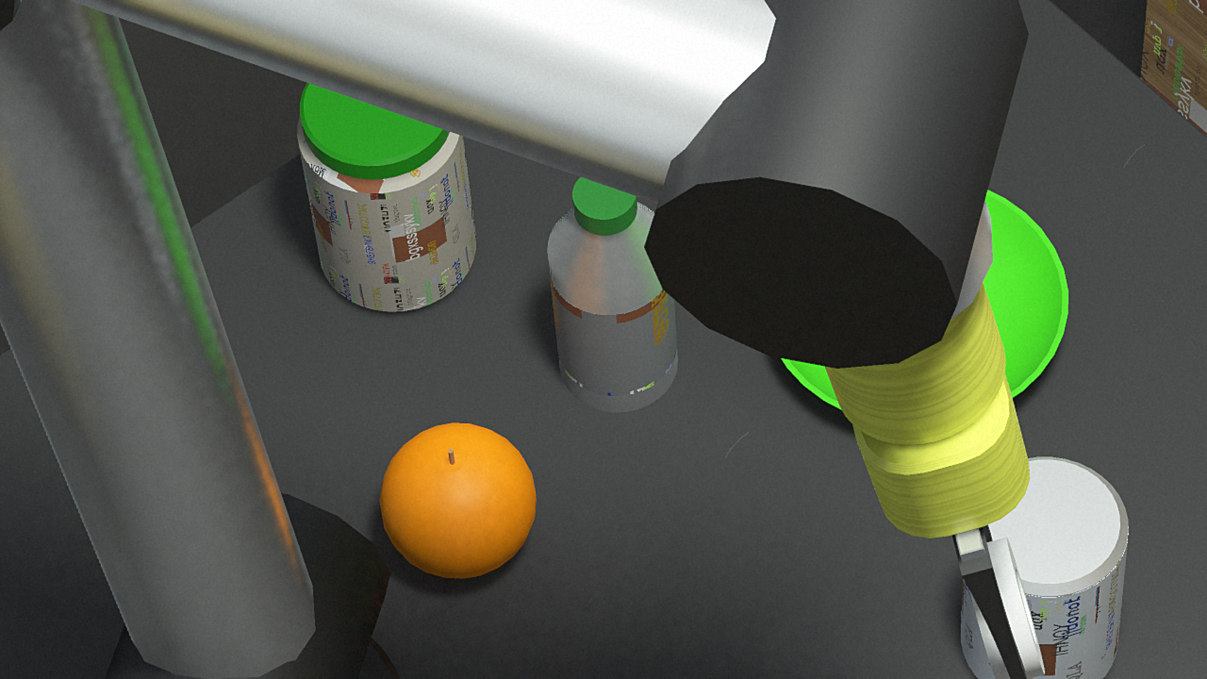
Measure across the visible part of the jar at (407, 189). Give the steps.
True size ~ 7.8 cm
Edge pixels: (309, 203), (467, 182)
Apparent size = sqrt((467 - 309)**2 + (203 - 182)**2) = 159 px
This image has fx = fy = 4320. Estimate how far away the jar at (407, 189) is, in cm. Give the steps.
Depth = focal length * true size / apparent size = 4320 * 7.8 / 159 = 211.9 cm
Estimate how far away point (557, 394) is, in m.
2.14
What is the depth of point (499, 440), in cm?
205.7
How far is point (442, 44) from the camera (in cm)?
145.2
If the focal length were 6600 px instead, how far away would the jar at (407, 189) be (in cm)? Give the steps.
Depth = focal length * true size / apparent size = 6600 * 7.8 / 159 = 323.8 cm
